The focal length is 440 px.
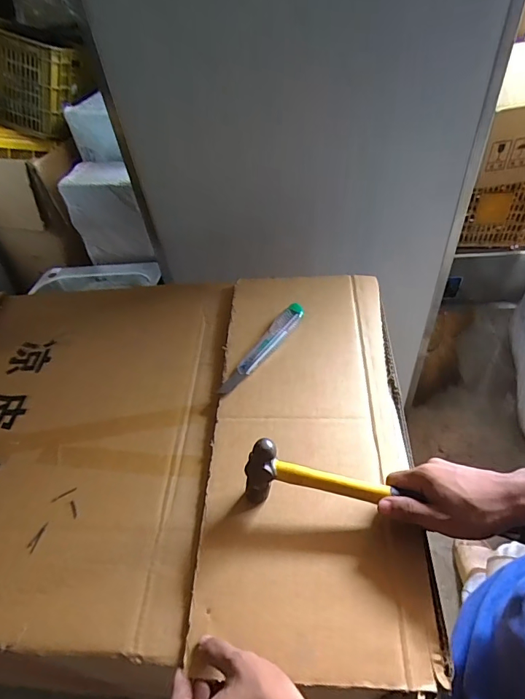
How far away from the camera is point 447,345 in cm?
171.2

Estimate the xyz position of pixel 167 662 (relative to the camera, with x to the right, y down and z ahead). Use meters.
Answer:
(-0.091, 0.301, 0.418)

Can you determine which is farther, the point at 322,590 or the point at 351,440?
the point at 351,440

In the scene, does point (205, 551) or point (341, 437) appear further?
point (341, 437)

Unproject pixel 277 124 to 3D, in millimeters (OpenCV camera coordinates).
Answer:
(25, -375, 725)

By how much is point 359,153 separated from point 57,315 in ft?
2.07

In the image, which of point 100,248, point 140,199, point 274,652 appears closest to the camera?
point 274,652

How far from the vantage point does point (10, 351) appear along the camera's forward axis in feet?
2.41

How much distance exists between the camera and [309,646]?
40.7cm

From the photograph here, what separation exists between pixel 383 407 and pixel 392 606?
23.9 centimetres

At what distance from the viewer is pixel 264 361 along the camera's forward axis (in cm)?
63.3

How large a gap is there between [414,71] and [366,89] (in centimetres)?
7.5

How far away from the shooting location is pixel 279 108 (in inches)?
27.01

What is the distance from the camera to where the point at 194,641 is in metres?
0.42

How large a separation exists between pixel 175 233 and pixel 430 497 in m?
0.76

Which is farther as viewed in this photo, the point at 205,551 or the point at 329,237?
the point at 329,237

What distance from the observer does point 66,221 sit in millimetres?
1747

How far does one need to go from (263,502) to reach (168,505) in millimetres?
117

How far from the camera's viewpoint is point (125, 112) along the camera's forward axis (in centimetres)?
75.8

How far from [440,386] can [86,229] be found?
4.718 ft

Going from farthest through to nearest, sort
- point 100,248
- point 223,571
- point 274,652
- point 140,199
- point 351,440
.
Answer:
point 100,248
point 140,199
point 351,440
point 223,571
point 274,652

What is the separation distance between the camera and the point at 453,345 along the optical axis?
1720 millimetres

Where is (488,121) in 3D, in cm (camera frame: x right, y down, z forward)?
(43.1, -43.5, 82.9)
